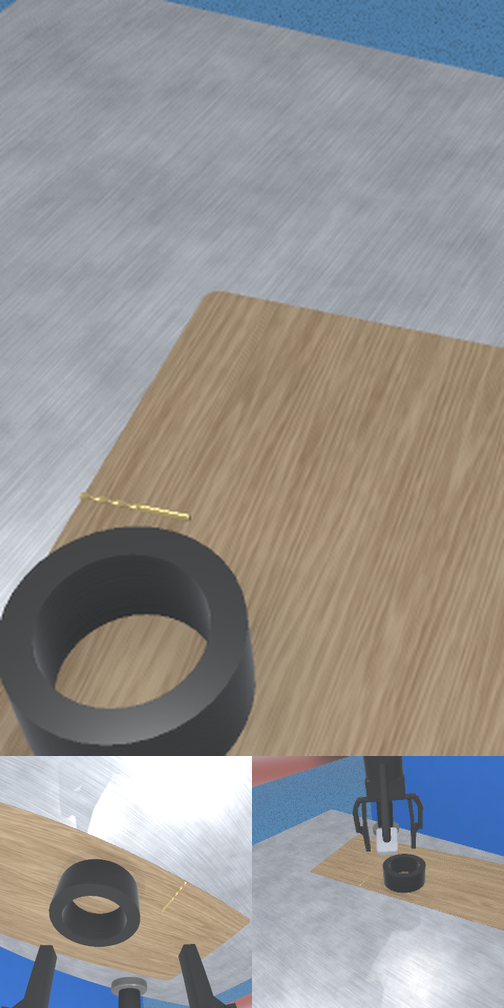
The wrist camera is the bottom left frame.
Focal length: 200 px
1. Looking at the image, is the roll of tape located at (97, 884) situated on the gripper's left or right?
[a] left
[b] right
[a] left
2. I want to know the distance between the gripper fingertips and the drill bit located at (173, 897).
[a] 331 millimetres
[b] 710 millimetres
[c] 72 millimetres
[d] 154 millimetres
[d] 154 millimetres
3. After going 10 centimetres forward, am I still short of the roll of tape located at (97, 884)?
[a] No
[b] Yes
[a] No
